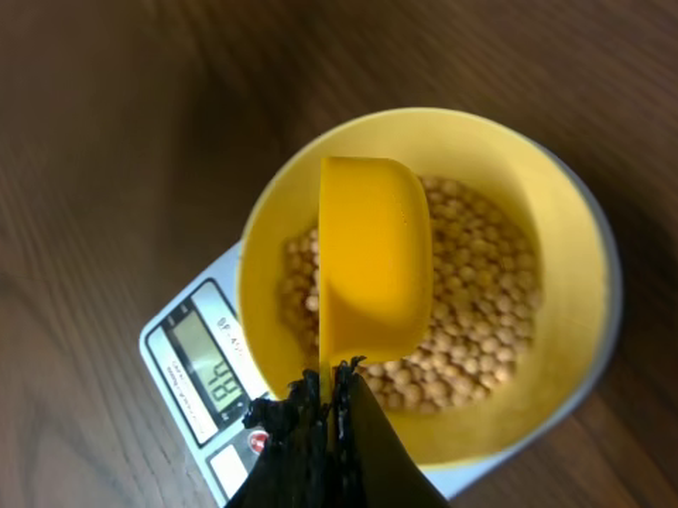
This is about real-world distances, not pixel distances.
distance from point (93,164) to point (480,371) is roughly 28 cm
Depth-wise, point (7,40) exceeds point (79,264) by 7 cm.
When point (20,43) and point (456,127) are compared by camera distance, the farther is point (20,43).
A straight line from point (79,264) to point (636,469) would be 32 cm long.
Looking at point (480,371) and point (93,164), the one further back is point (93,164).
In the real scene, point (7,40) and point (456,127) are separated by 40 cm, point to point.
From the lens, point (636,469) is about 19 cm away.
